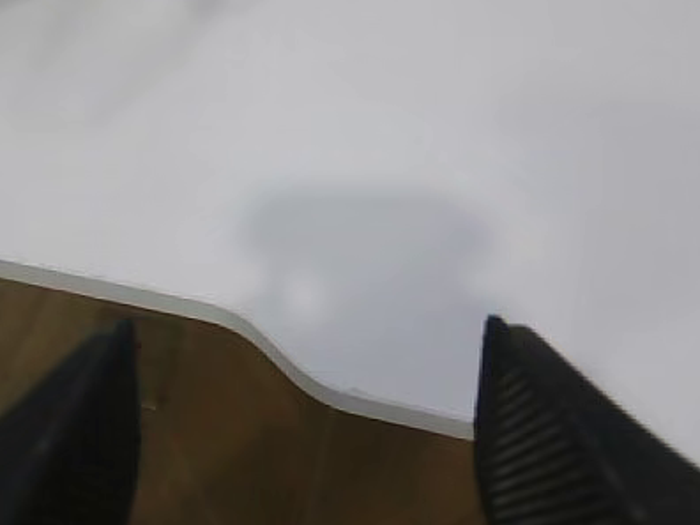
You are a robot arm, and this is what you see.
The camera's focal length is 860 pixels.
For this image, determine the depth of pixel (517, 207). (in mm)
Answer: 385 mm
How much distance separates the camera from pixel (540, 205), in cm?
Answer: 38.6 cm
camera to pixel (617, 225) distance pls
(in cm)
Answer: 38.3 cm
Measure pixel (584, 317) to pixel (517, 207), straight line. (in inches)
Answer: 2.2 in
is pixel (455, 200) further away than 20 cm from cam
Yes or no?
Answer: Yes
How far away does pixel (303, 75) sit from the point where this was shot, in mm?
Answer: 418 mm
